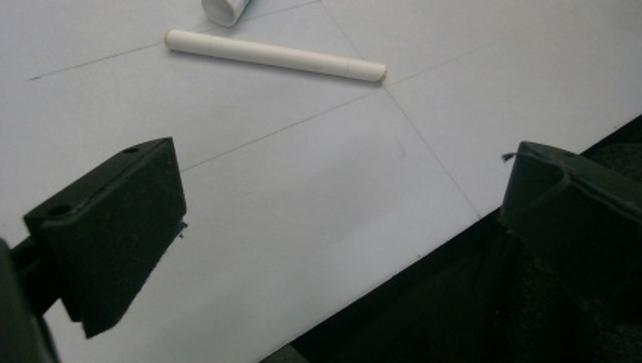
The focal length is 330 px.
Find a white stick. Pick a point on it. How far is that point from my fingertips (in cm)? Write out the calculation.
Where the fingertips would meet: at (335, 167), depth ~ 10.8 cm
White stick: at (194, 43), depth ~ 20.9 cm
Ahead = object depth - fingertip depth = 20.9 - 10.8 = 10.1 cm
Right of the fingertips ~ -8.6 cm
Down from the fingertips ~ -8.4 cm
Distance = sqrt(ahead**2 + right**2 + down**2) = sqrt(10.1**2 + (-8.6)**2 + (-8.4)**2) = 15.7 cm
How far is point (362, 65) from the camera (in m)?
0.22
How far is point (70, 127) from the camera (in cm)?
18.2
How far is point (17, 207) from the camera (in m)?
0.16
